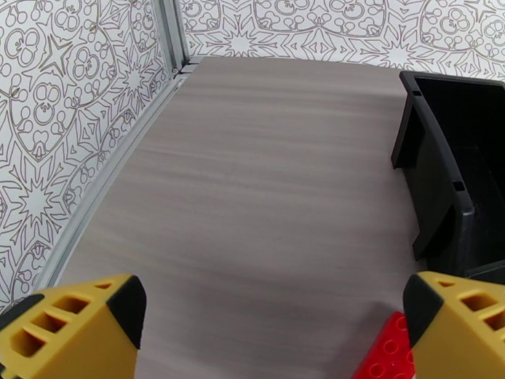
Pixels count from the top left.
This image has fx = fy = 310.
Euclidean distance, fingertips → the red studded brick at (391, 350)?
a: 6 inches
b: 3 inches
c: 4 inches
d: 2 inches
c

